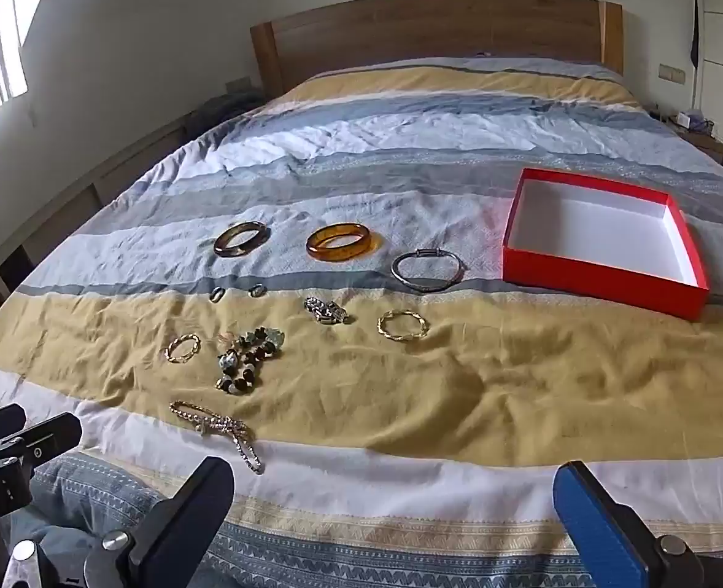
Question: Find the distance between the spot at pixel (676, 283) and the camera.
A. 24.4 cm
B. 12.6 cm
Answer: A. 24.4 cm

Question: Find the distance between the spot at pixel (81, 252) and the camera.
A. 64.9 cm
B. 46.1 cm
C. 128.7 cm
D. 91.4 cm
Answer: A. 64.9 cm

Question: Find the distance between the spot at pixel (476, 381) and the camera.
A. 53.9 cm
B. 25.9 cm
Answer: B. 25.9 cm

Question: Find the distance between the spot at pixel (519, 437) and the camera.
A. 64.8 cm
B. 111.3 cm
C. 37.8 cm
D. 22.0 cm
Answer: D. 22.0 cm

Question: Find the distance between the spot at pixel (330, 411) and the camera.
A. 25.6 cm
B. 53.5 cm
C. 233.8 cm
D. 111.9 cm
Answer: A. 25.6 cm

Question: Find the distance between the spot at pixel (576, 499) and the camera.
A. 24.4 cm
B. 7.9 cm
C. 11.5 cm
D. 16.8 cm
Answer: B. 7.9 cm

